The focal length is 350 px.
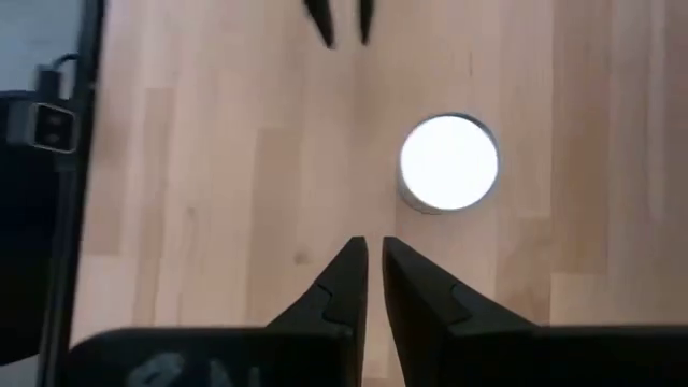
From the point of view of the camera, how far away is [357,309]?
62 mm

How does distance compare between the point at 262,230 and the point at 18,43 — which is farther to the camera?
the point at 18,43

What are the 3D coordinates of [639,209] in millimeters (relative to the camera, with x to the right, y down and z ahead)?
(261, 16, 303)

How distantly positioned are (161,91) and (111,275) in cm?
20.1

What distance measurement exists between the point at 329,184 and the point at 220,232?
0.120 metres

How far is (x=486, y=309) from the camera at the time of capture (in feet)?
0.203

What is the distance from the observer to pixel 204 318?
0.345 m

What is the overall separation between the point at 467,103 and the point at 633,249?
0.637 ft

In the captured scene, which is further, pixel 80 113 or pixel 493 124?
pixel 80 113

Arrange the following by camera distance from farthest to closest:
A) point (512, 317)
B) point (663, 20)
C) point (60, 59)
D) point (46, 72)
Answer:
point (60, 59)
point (46, 72)
point (663, 20)
point (512, 317)

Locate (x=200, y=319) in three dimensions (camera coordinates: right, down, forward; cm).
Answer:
(-14.3, 12.9, 34.6)

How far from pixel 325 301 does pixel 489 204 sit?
29.1 centimetres

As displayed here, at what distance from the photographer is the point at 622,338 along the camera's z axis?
34mm

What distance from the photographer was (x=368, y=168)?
33.5 centimetres

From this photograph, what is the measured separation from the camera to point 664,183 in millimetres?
302

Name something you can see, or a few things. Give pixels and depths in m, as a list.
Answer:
- can (449,161): 0.231 m

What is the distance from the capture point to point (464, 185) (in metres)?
0.229

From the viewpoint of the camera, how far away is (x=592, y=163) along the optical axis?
0.310 meters
